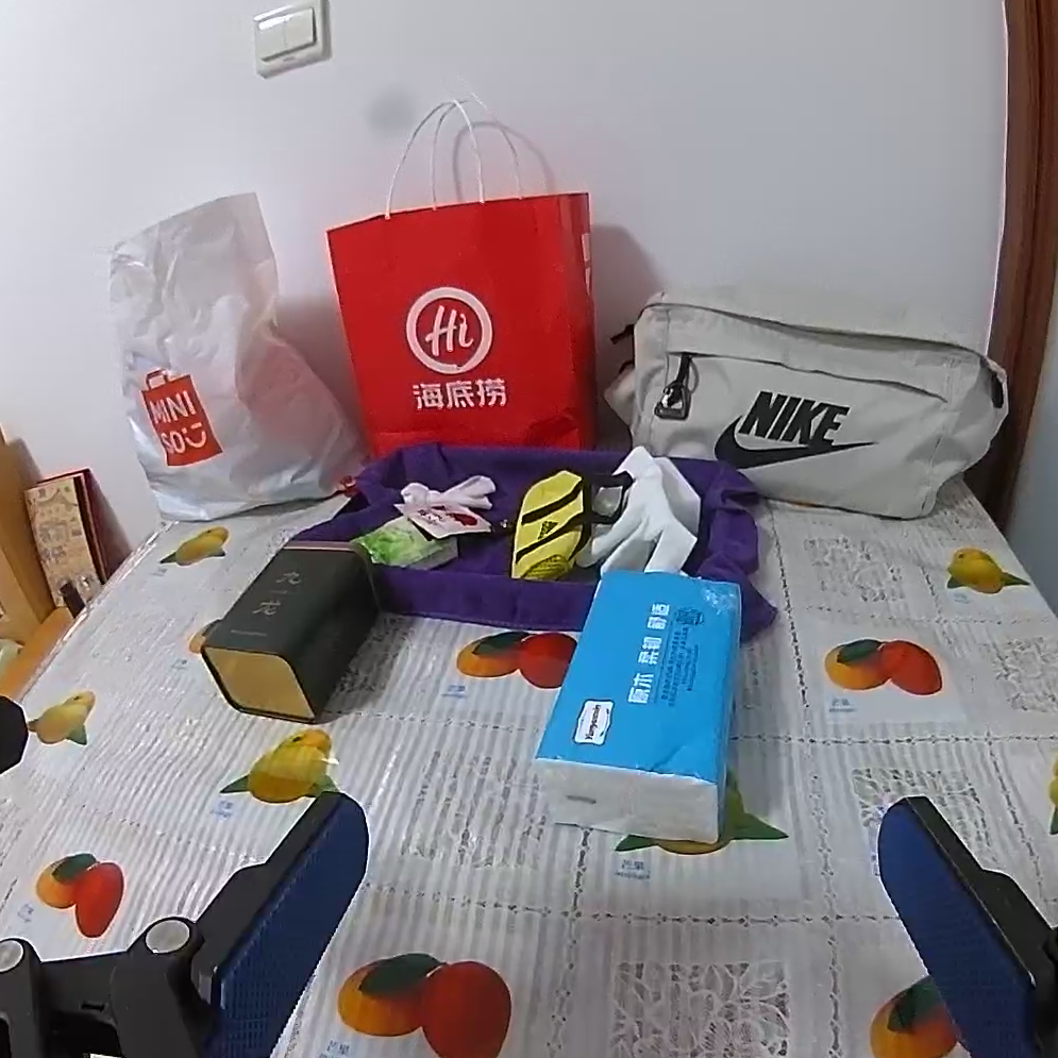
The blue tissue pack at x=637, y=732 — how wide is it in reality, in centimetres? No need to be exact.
9 cm
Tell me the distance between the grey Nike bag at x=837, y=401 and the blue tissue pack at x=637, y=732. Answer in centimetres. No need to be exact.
38 cm
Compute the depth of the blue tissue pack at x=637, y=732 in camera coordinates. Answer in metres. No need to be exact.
0.31 m
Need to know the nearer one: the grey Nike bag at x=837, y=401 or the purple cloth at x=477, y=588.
the purple cloth
